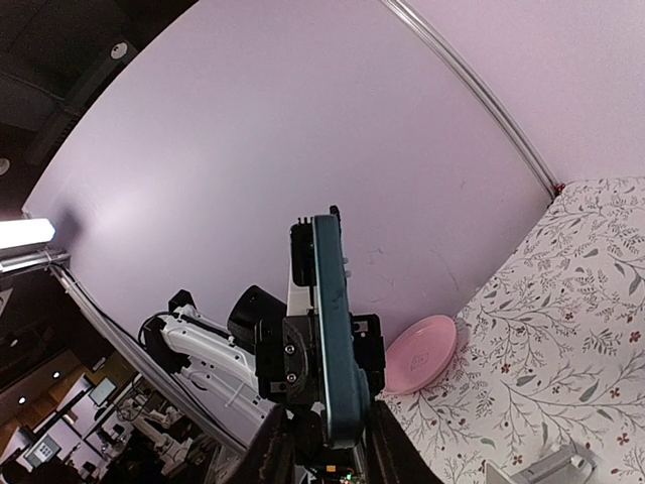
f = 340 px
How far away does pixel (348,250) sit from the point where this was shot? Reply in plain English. Around 73.4 centimetres.
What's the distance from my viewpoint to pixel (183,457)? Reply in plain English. I'd estimate 111.3 centimetres.
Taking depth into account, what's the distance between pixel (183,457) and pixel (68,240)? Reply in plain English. The distance is about 97.2 centimetres.
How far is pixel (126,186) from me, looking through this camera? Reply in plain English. Looks like 68.9 centimetres.
